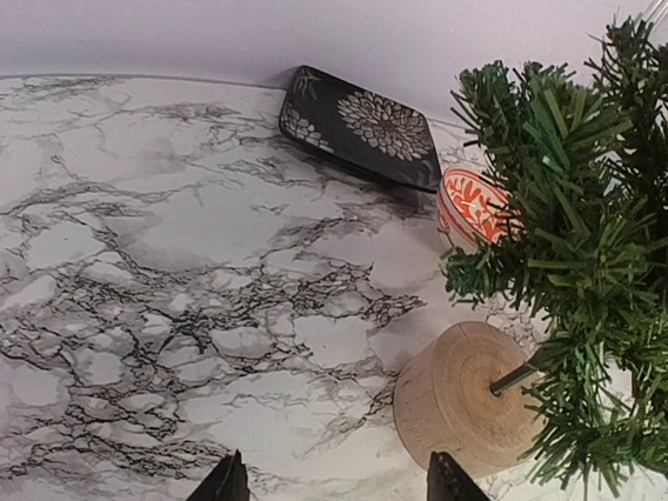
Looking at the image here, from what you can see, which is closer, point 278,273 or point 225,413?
point 225,413

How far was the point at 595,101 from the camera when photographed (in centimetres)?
9.7

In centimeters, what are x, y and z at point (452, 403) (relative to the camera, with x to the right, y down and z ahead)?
(7.2, 9.2, 22.0)

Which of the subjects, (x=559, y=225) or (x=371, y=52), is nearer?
(x=559, y=225)

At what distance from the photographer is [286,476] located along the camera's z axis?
20.2 cm

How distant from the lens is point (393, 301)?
12.69 inches

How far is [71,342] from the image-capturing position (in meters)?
0.197

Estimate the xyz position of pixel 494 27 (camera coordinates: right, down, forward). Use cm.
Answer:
(25.2, -35.4, 52.6)

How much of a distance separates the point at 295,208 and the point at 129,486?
0.835 feet

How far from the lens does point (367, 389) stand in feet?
0.855

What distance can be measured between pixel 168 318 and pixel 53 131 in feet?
0.732

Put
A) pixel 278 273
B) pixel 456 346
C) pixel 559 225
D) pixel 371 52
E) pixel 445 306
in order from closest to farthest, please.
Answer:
pixel 559 225
pixel 456 346
pixel 278 273
pixel 445 306
pixel 371 52

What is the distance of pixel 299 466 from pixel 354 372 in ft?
0.259

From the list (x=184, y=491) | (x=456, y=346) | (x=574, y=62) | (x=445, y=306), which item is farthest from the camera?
(x=574, y=62)

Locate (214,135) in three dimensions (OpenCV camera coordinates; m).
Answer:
(-0.117, -0.114, 0.369)

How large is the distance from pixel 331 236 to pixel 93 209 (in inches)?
7.77

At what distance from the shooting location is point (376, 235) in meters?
0.366

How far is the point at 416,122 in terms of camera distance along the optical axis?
0.521m

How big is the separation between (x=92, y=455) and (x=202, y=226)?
0.603ft

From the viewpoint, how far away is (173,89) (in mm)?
395

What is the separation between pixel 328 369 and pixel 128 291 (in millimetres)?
144

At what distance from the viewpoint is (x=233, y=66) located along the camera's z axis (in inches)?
18.16

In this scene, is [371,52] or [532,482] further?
[371,52]
